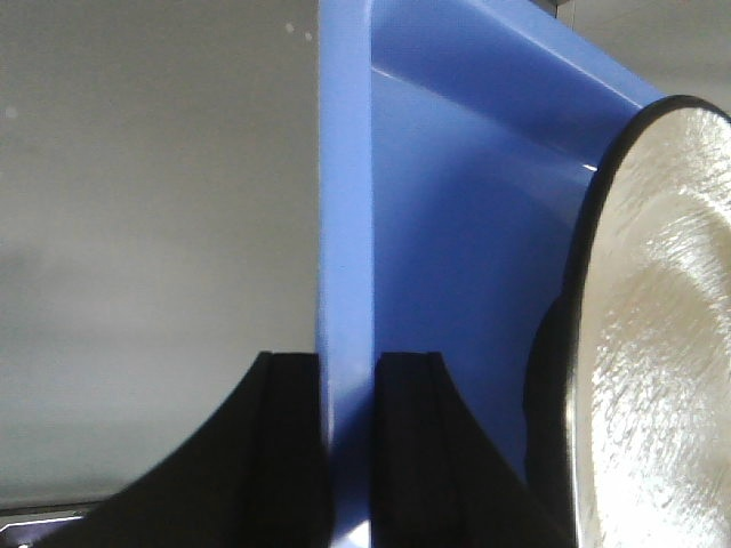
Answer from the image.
[request] How far is pixel x=516, y=386 from me, looking through this camera? Give it in centimeters. Round it.
[reply] 19
[request] Range to pixel x=434, y=525? Give it in centimeters. Round it.
[reply] 7
[request] Estimate depth: pixel x=725, y=273. Give it in centimeters. Round it.
[reply] 22
[request] Judging from the image, how far is pixel x=434, y=525 from pixel x=516, y=386? Give it in centimeters. Round it.
[reply] 13
[request] Depth of pixel x=476, y=35 from the viewer? Give it in centimeters. Round it.
[reply] 16
[request] For this image, is pixel x=282, y=363 less than 15 centimeters away from the camera?
[reply] yes
[request] Next, the distance between pixel x=725, y=273 and pixel x=282, y=363. Give it in centimeters. Round it.
[reply] 20
